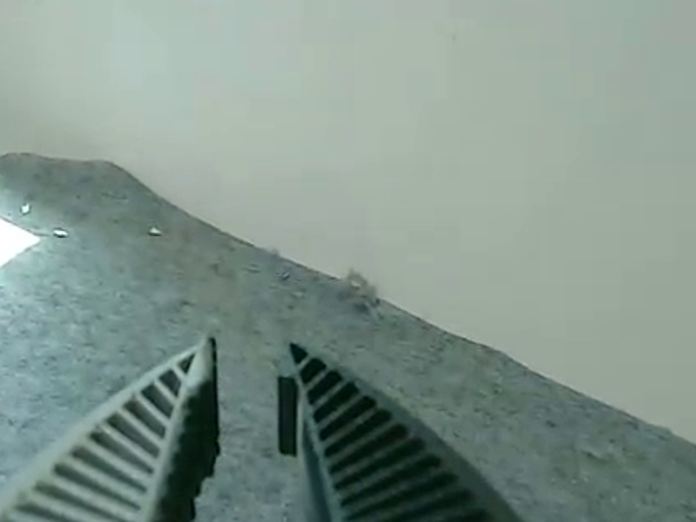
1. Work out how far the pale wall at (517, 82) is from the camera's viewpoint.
Its depth is about 443 mm.
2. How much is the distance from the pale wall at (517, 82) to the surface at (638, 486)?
Roughly 226 mm in a straight line.
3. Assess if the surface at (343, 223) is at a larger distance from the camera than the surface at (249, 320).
yep
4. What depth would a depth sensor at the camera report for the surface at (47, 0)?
Roughly 567 mm from the viewpoint.
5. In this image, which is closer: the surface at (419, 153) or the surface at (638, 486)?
The nearer one is the surface at (638, 486).
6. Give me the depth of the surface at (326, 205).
The camera is 524 mm from the surface at (326, 205).
